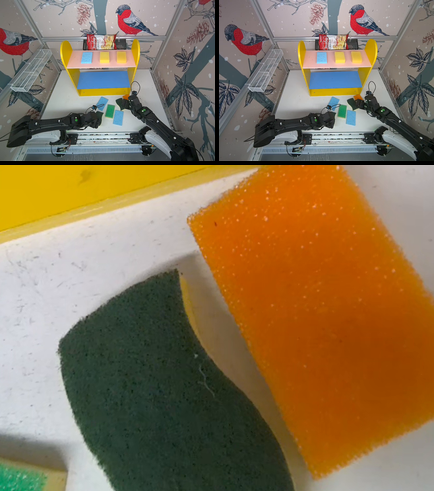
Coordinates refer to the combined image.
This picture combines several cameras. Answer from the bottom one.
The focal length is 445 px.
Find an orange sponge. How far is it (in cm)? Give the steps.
Position in the image: (331, 304)
Endpoints: (267, 165), (404, 434)
Apparent size = sqrt((404 - 267)^2 + (434 - 165)^2) = 302 px
Real size: about 11.2 cm
Depth = focal length * real size / apparent size = 445 * 11.2 / 302 = 16.5 cm
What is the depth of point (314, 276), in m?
0.177
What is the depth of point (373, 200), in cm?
19.5
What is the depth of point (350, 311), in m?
0.170
